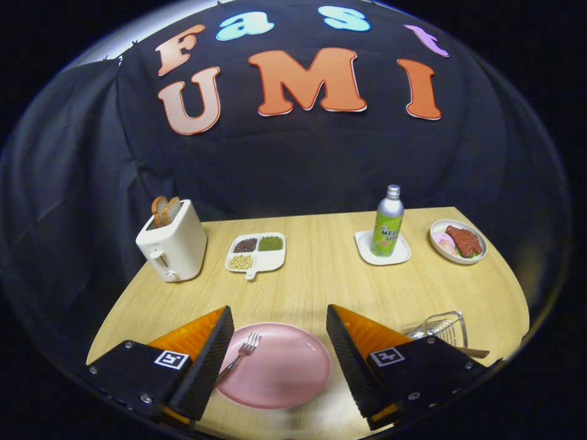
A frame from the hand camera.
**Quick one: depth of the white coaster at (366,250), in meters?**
0.499m.

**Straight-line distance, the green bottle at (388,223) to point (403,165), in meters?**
Looks like 0.383m.

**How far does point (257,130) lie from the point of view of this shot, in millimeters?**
It's 622mm away.

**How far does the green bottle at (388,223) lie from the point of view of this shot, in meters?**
Looks like 0.404m.

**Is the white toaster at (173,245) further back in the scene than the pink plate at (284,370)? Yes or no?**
yes

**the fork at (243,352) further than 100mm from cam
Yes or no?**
yes

